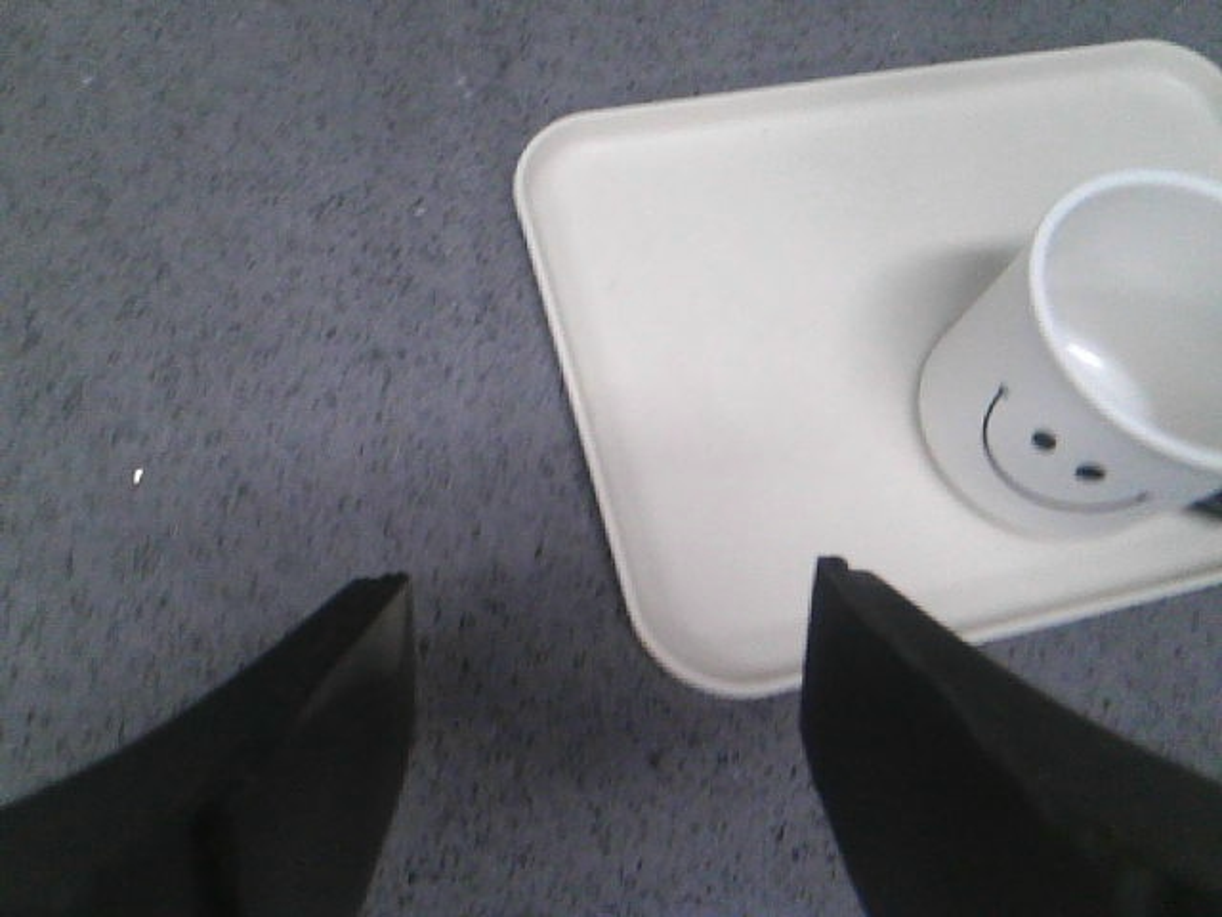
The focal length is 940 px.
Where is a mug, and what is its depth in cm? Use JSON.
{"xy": [1072, 396], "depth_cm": 23.6}
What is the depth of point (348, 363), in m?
0.31
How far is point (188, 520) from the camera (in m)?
0.28
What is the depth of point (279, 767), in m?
0.07
